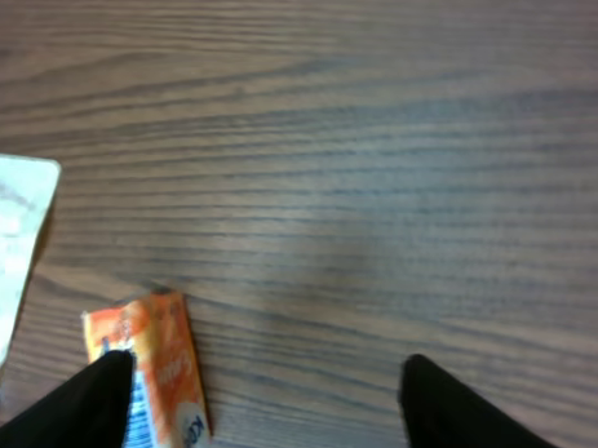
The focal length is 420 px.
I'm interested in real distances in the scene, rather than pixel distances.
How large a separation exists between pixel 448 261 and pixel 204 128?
135 mm

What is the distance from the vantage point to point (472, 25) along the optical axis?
0.204 metres

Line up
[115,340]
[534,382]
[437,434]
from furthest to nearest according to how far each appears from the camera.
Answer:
[534,382] → [115,340] → [437,434]

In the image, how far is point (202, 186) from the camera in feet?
0.685

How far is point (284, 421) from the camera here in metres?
0.196

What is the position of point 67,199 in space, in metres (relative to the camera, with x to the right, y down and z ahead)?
(-0.123, -0.013, 0.215)

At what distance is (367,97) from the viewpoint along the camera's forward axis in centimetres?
20.5

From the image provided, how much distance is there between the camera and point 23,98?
0.222 metres

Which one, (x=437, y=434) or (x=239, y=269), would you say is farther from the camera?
(x=239, y=269)

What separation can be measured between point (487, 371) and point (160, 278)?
15.8cm

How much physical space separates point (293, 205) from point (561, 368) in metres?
0.137

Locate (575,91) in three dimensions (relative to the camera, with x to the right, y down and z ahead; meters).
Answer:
(0.126, -0.061, 0.198)

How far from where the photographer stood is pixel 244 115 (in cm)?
21.0

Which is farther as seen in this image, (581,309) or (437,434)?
(581,309)

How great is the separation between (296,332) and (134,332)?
76 millimetres

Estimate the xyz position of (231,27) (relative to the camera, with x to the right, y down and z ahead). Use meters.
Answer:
(-0.035, -0.102, 0.215)

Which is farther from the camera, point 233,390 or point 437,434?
point 233,390

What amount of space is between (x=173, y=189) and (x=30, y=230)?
76 mm

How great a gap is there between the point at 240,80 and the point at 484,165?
0.410ft

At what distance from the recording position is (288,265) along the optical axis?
0.202 meters

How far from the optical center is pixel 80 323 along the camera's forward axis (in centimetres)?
20.9

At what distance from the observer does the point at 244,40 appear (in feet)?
0.701

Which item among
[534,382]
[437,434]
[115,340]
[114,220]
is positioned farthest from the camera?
[114,220]
